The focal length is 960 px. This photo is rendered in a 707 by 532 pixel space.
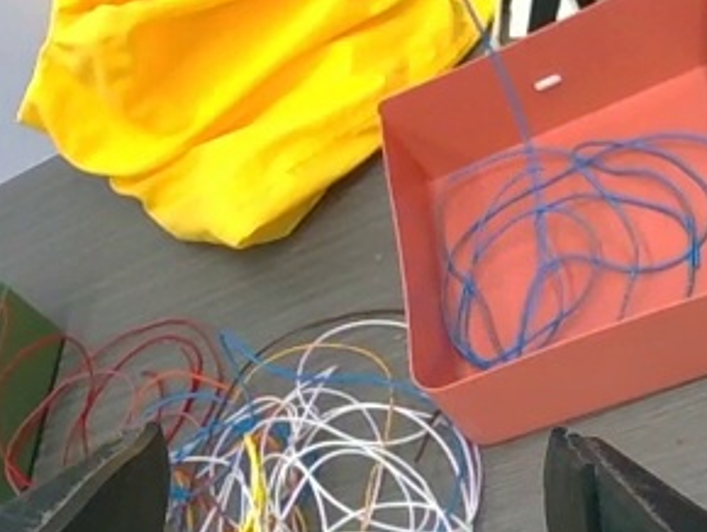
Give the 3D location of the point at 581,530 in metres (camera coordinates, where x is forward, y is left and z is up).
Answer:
(0.129, -0.032, -0.037)

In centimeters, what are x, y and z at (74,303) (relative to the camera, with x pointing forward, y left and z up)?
(69.5, 20.2, -2.8)

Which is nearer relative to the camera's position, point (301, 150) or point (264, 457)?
point (264, 457)

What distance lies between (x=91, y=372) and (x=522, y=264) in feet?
0.998

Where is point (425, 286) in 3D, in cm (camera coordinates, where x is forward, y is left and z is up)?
(48.6, -3.7, -1.1)

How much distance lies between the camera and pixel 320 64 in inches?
24.21

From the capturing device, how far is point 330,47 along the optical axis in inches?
24.17

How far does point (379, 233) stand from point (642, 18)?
0.189 metres

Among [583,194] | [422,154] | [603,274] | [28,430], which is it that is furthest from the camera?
[28,430]

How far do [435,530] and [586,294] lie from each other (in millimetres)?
138

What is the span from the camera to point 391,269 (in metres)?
0.557

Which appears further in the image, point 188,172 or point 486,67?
point 188,172

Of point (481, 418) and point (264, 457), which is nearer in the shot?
point (481, 418)

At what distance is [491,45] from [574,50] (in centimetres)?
11.5

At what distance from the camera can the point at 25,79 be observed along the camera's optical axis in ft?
2.569

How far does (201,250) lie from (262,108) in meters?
0.105

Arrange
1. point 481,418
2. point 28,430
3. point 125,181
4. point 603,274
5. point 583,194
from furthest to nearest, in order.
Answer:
1. point 125,181
2. point 28,430
3. point 583,194
4. point 603,274
5. point 481,418

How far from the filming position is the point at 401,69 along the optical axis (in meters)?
0.609

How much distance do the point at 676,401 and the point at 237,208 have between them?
0.286m

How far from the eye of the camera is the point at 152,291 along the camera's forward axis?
65.7cm

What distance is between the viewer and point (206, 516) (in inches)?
19.93

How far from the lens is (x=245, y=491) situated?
1.628 ft

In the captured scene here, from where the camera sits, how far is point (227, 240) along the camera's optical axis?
577 millimetres
